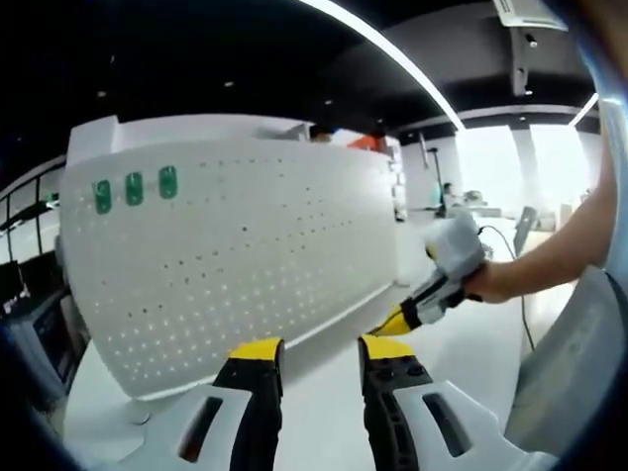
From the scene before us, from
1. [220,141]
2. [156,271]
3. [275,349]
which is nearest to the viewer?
[275,349]

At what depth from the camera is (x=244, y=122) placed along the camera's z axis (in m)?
2.564

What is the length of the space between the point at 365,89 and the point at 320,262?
10.767 feet

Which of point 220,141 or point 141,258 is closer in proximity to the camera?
point 141,258

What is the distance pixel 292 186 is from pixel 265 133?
290.2 centimetres

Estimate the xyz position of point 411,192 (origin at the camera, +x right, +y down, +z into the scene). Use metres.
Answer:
(2.404, -1.076, 4.737)

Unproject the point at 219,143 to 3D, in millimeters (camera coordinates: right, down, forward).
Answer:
(-141, -137, 270)

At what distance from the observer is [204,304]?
264 millimetres

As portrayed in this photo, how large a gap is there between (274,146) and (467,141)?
559.7 centimetres

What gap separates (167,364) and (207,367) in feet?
0.222

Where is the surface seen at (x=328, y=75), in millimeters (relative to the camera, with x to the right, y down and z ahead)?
(175, -2105, 2180)

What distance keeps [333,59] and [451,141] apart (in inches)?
155.25

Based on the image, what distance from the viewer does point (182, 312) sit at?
24.2 centimetres

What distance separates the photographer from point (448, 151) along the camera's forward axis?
423.0cm

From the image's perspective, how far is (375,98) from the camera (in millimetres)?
2894

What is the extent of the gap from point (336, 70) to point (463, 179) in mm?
3880

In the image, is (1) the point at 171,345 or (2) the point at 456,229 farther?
(1) the point at 171,345

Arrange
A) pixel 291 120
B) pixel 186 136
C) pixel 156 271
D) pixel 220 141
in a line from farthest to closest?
pixel 291 120 → pixel 186 136 → pixel 220 141 → pixel 156 271

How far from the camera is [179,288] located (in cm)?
24.2

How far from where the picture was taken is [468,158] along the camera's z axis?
12.633 feet

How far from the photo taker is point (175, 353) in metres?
0.228

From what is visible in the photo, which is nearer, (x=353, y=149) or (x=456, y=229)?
(x=456, y=229)

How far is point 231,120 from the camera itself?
2448mm
